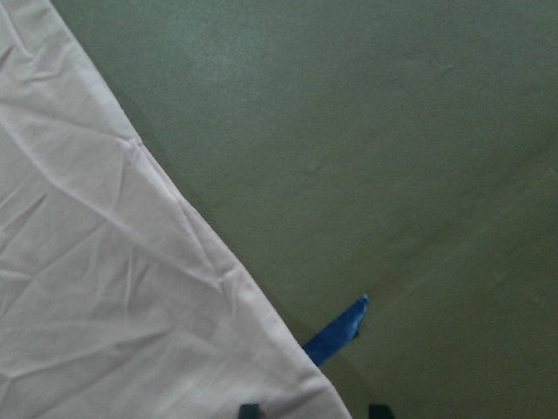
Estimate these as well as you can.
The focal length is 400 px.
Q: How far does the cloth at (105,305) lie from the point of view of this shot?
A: 16.8cm
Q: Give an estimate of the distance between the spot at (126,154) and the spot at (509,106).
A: 16.6cm
